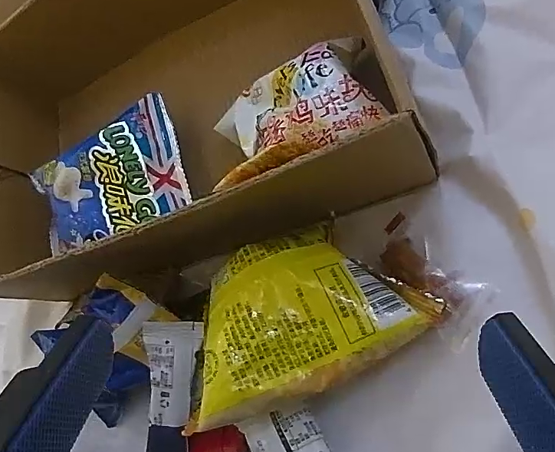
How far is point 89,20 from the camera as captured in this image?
29.5cm

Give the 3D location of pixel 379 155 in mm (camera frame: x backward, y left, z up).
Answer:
(-173, -38, 26)

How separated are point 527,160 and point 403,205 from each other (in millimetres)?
65

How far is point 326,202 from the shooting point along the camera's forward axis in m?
0.211

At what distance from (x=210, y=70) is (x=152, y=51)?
0.064 meters

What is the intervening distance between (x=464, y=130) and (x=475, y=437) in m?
0.145

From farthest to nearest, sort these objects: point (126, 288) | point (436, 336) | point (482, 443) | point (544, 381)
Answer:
point (126, 288) > point (436, 336) > point (482, 443) > point (544, 381)

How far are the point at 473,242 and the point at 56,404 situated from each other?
17.9cm

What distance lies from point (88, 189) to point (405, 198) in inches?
7.35

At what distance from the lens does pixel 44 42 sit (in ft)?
0.988

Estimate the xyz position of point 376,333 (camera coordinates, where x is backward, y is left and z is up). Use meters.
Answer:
(-0.181, -0.039, -0.043)

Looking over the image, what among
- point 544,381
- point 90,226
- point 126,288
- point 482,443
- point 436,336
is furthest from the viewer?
point 90,226

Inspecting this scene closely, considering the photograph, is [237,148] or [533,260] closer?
[533,260]

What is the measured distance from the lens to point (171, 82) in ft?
1.063

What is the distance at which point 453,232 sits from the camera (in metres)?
0.208

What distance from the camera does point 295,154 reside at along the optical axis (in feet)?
0.660

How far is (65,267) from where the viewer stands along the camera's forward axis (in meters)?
0.219

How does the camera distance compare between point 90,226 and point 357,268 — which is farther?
point 90,226

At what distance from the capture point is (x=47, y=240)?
1.086 feet

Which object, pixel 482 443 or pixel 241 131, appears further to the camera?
pixel 241 131

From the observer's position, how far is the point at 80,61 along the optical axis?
13.16 inches

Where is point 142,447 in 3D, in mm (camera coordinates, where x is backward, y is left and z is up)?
(-253, 81, -133)

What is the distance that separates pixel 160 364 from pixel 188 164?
0.135 metres
